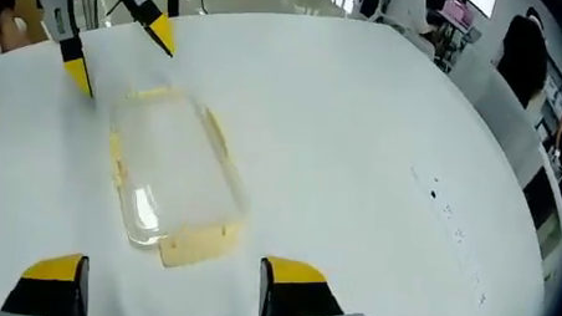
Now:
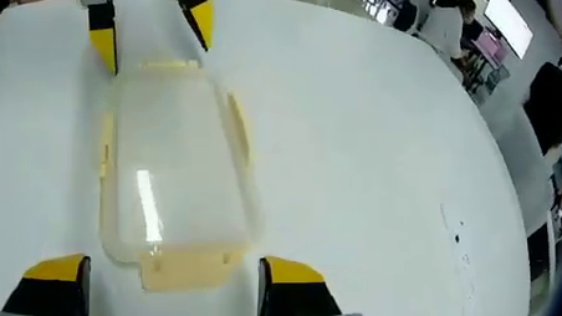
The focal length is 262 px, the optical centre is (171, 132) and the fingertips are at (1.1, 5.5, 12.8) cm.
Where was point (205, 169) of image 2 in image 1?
[195, 169]
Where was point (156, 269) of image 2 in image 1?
[172, 246]
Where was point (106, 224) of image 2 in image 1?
[125, 219]
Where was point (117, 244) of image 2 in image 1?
[137, 233]
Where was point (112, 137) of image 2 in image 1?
[122, 154]
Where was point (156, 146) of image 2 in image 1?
[153, 156]
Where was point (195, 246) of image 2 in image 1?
[199, 226]
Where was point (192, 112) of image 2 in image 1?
[178, 127]
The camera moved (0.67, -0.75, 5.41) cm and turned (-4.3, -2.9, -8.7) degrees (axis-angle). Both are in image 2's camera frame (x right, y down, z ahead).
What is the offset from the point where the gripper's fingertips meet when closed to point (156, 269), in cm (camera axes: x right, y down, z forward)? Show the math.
Same point in image 1: (172, 246)
Lens distortion: noticeable, but triangulation still works here
With the camera's turn undone = (172, 246) rotated by (4.3, 2.9, 8.7) degrees = (170, 223)
Shift in y = 223 - 269 = -46 px
Pixels from centre = 223 - 132 = 91 px
Depth = (focal length * move down - pixels from centre * move ahead) / shift = (262 * (-0.75) - 91 * 5.41) / (-46) = (-196.5 - 492.31) / (-46) = -688.81 / (-46) = 15.0 cm
Right of the camera: about -1.0 cm
Down from the camera: about 8.7 cm
Offset = (right, down, depth) - fingertips = (-1.0, 8.7, 15.0) - (1.1, 5.5, 12.8) = (-2.1, 3.2, 2.2) cm
Between the fingers? no
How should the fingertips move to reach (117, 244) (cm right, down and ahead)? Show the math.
Same point in image 1: (137, 233)
Lens distortion: small
With the camera's turn undone = (137, 233) rotated by (4.3, 2.9, 8.7) degrees = (138, 205)
Shift in y = 205 - 244 = -39 px
Pixels from centre = 205 - 132 = 73 px
Depth = (focal length * move down - pixels from centre * move ahead) / shift = (262 * (-0.75) - 73 * 5.41) / (-39) = (-196.5 - 394.93) / (-39) = -591.43 / (-39) = 15.2 cm
Right of the camera: about -3.4 cm
Down from the camera: about 7.0 cm
Offset = (right, down, depth) - fingertips = (-3.4, 7.0, 15.2) - (1.1, 5.5, 12.8) = (-4.5, 1.5, 2.4) cm
Between the fingers? no
